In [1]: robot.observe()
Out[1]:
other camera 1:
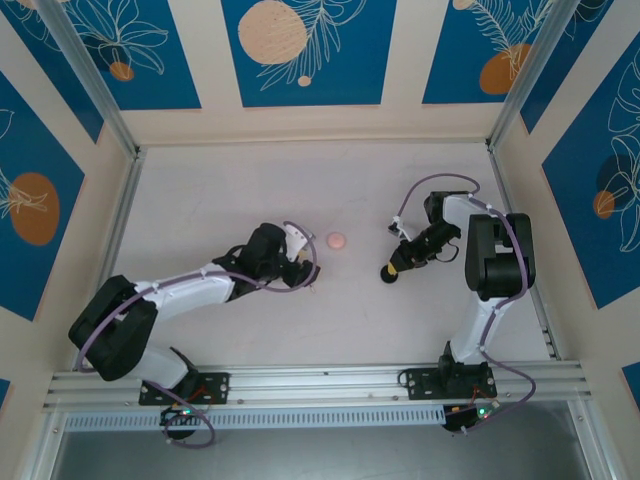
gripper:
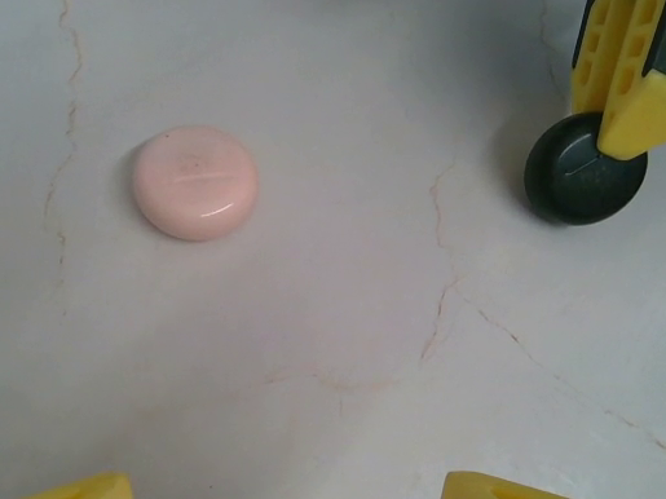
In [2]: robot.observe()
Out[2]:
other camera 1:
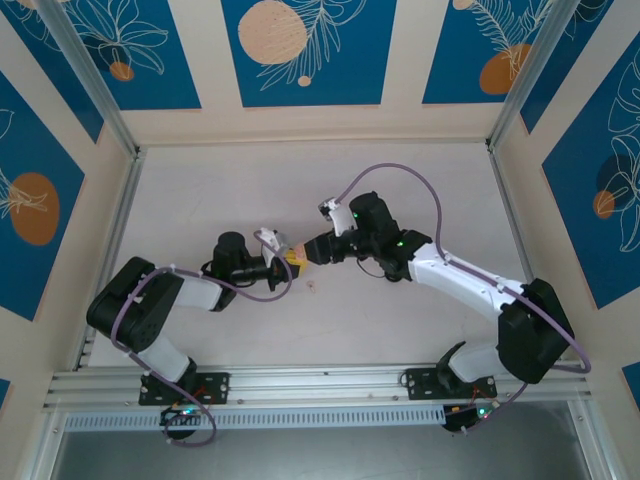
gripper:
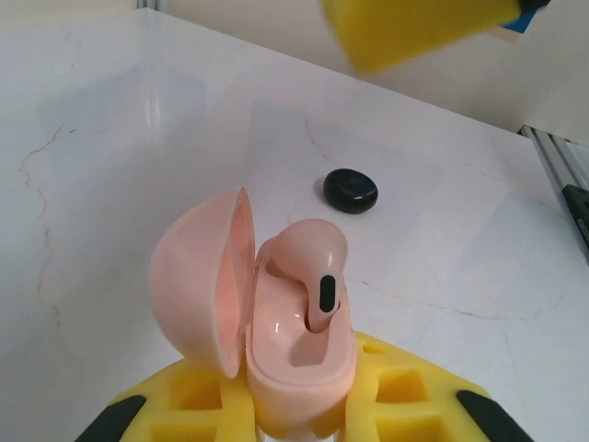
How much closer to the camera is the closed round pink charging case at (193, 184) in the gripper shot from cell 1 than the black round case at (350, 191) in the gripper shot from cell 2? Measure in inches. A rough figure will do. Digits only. 5
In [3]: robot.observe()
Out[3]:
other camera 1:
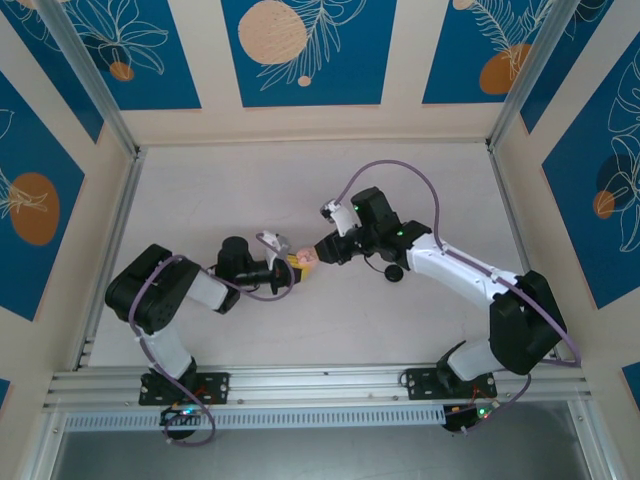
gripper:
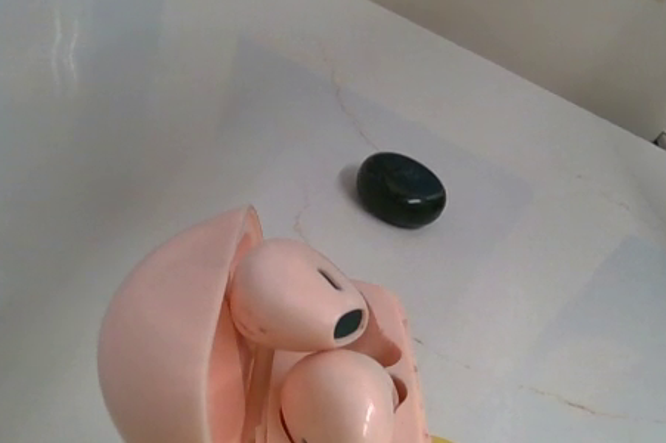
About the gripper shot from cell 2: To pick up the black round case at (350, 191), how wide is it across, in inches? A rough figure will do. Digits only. 2
